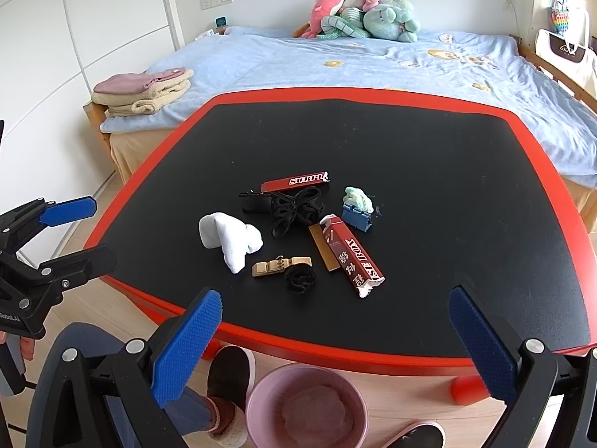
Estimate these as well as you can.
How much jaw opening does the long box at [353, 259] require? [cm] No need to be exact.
It measures about 3 centimeters.
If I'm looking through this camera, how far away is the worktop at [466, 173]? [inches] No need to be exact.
The depth is 13 inches.
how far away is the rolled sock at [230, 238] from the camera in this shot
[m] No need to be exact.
Somewhere near 0.24 meters.
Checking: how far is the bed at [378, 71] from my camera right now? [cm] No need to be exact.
Approximately 80 centimeters.
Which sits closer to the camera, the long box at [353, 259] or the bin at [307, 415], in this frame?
Closer: the long box
